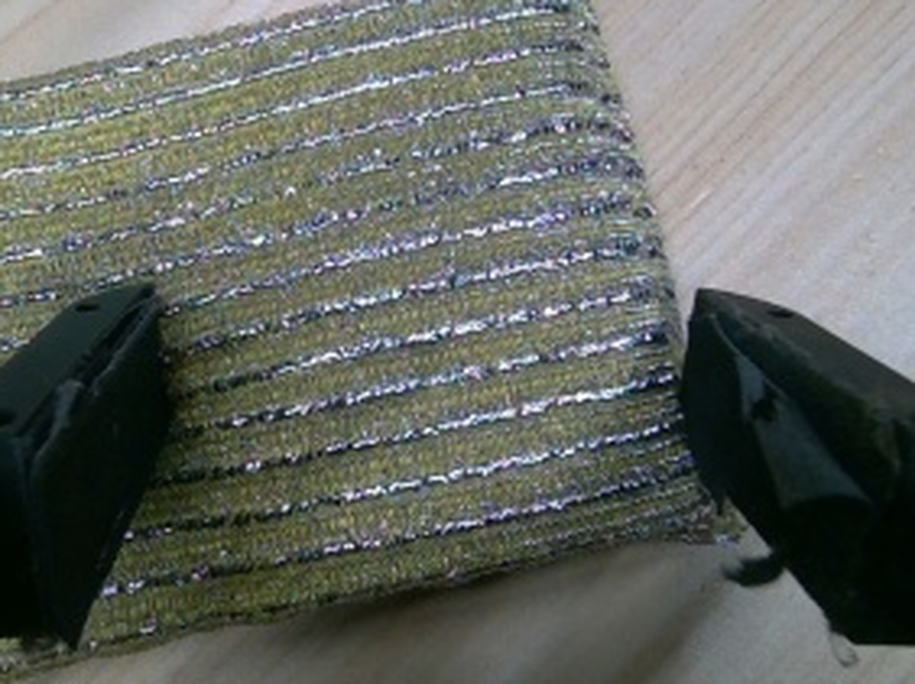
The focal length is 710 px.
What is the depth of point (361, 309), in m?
0.107
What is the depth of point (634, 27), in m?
0.119
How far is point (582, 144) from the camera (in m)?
0.111
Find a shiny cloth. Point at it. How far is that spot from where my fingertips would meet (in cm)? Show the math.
Where the fingertips would meet: pixel (423, 342), depth ≈ 11.4 cm
Shiny cloth: pixel (352, 166), depth ≈ 11.2 cm
Ahead = object depth - fingertip depth = 11.2 - 11.4 = -0.2 cm
Right of the fingertips ≈ -1.1 cm
Down from the fingertips ≈ -2.8 cm
Distance = √(ahead² + right² + down²) = √((-0.2)² + (-1.1)² + (-2.8)²) = 3.0 cm
